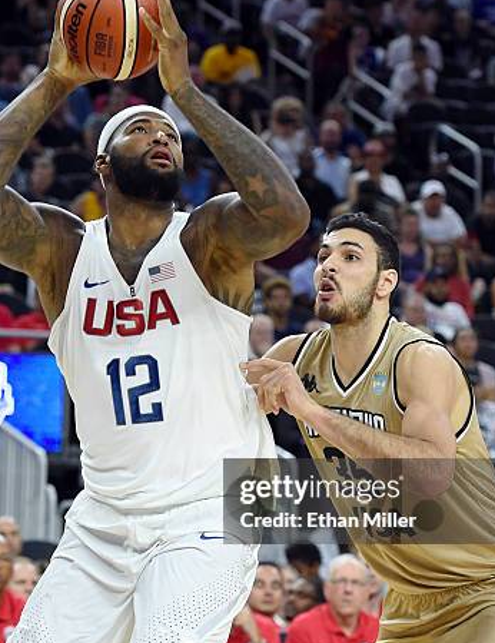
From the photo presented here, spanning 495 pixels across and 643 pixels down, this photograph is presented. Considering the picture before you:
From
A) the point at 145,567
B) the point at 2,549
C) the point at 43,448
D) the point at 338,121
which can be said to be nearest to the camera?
the point at 145,567

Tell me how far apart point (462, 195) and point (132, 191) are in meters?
11.7

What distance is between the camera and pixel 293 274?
1359 cm

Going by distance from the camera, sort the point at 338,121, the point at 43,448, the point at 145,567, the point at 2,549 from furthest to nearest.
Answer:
1. the point at 338,121
2. the point at 43,448
3. the point at 2,549
4. the point at 145,567

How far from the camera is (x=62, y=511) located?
10.6 m

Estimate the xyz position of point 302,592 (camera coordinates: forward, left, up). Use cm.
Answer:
(935, -31, -151)

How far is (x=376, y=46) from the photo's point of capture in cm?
1913

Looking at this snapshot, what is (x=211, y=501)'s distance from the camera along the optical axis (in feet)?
16.2

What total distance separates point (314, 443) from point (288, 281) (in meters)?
6.95

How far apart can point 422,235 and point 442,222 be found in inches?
15.6

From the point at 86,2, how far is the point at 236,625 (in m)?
4.16

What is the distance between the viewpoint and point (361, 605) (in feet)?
28.6

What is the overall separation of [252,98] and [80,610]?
1178 centimetres

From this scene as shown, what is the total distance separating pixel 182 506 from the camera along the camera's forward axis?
493cm

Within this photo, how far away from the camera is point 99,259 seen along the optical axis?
17.1ft

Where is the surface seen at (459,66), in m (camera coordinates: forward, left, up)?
(19.07, -2.40, 2.88)

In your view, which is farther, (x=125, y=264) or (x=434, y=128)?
(x=434, y=128)

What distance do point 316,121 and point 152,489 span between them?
13092mm

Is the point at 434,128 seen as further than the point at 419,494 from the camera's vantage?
Yes

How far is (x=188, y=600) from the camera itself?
186 inches

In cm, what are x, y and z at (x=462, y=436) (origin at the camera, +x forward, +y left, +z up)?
(546, -70, -37)

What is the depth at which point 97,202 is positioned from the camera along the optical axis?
43.2 feet
